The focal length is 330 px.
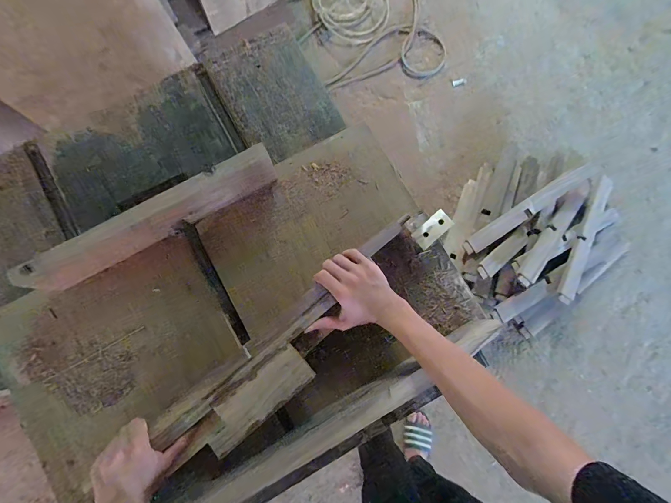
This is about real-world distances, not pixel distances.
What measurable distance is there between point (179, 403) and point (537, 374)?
1518 mm

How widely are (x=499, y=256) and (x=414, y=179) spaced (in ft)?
1.681

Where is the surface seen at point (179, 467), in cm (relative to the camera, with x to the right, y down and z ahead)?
(-22.4, 31.2, 47.4)

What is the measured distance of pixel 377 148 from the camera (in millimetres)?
630

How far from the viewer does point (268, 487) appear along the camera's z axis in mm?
502

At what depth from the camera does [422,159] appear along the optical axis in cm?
152.4

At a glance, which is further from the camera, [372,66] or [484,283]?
[372,66]

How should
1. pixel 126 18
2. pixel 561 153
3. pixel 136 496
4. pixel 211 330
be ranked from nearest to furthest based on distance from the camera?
pixel 136 496 < pixel 211 330 < pixel 126 18 < pixel 561 153

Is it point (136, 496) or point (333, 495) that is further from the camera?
point (333, 495)

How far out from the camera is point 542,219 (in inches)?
55.07

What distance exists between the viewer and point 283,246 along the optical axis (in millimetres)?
601

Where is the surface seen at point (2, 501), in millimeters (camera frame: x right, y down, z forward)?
(-1224, 919, 1211)

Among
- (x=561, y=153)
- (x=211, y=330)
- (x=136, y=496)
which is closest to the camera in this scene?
(x=136, y=496)

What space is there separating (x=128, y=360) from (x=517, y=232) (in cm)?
142.6

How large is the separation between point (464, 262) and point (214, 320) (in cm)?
109.1

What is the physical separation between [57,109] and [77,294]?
0.934 meters

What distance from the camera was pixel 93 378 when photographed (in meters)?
0.554

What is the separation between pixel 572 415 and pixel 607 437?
0.175 metres

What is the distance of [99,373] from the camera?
55.6cm

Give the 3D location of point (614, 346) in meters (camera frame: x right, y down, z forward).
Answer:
(1.257, 0.426, 1.484)

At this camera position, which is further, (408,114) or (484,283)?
(408,114)

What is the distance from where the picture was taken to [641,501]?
269 millimetres

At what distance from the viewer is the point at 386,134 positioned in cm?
153.8
